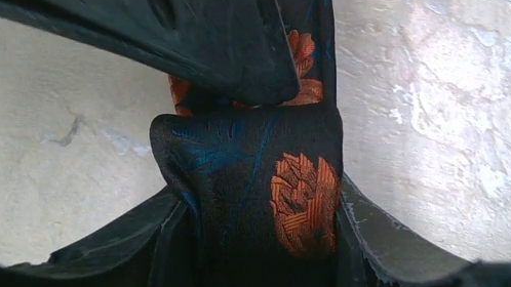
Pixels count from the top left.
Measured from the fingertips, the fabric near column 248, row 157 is 1.7 inches away.
